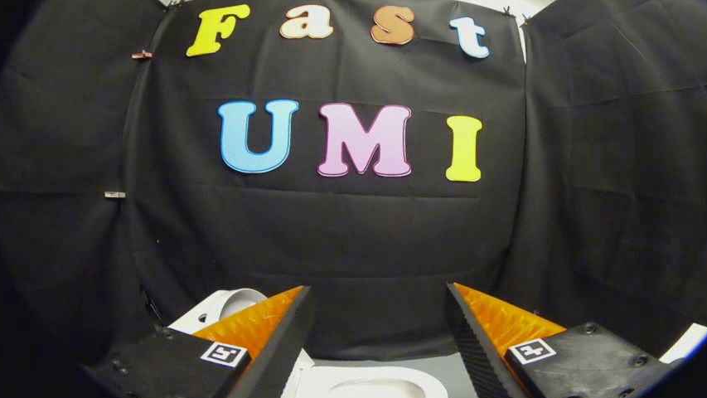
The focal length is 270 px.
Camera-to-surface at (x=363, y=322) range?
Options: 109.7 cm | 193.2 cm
109.7 cm
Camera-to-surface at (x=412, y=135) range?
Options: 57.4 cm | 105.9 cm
105.9 cm
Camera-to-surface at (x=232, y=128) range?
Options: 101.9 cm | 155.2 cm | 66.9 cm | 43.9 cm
101.9 cm
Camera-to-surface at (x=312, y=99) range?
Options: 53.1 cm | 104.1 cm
104.1 cm
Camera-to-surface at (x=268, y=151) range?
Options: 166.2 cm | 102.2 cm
102.2 cm
